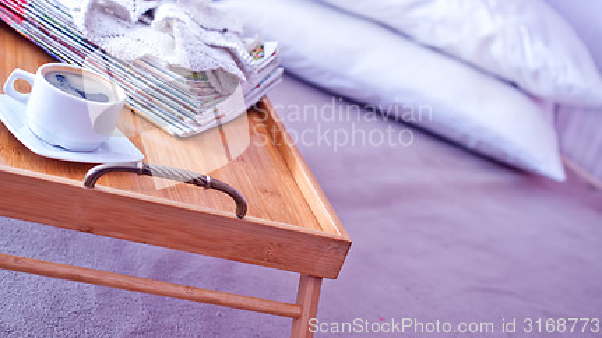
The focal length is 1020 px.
Q1. Give the true size of the white coffee cup near <69, 105> along its longest axis. Use mm. Reply in plain English.
A1. Approximately 101 mm.

Q2. Between the stack of magazine near <140, 76> and the white saucer near <50, 151>, which is further from where the shot was taken? Reply in plain English.
A2. The stack of magazine is the more distant one.

Q3. Quick one: the white knitted blanket near <145, 0> or the white coffee cup near <69, 105>, which is farther out from the camera? Reply in plain English.
A3. That would be the white knitted blanket.

Q4. Report the point-to-point distance between the white pillow near <398, 76> and the stack of magazine near <140, 76>. Use mm. Reply in plain English.
A4. Best guess: 608 mm.

